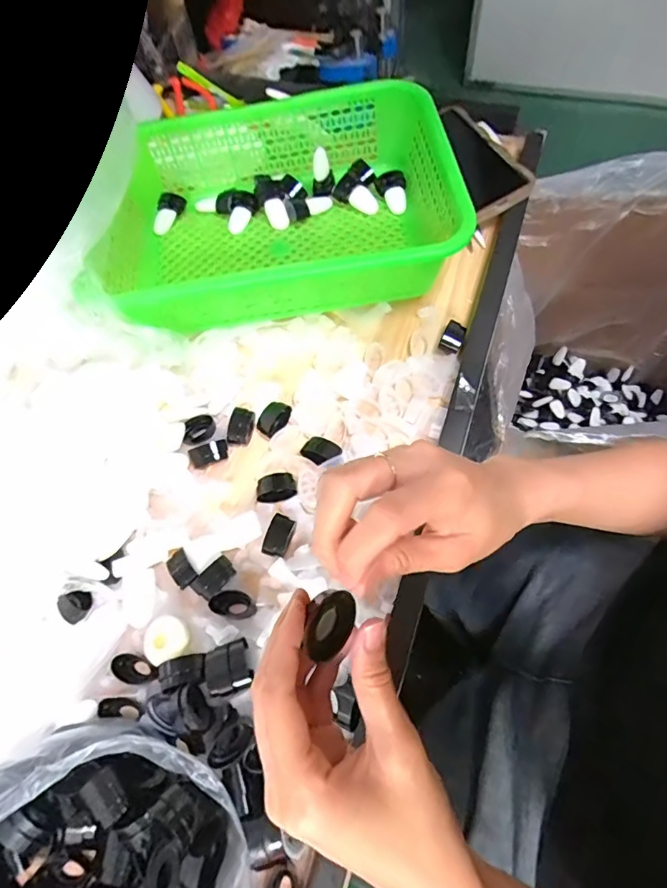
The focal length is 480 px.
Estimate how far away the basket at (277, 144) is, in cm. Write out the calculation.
Opposite edges: (82, 279), (474, 215)
Real span ~ 39.8 cm
Apparent span = sqrt((474 - 82)**2 + (279 - 215)**2) = 397 px
Distance = focal length * real span / apparent span = 480 * 39.8 / 397 = 48.1 cm
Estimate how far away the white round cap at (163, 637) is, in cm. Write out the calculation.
Opposite edges: (160, 616), (159, 665)
Real span ~ 3.6 cm
Apparent span = sqrt((160 - 159)**2 + (665 - 616)**2) = 49 px
Distance = focal length * real span / apparent span = 480 * 3.6 / 49 = 35.3 cm
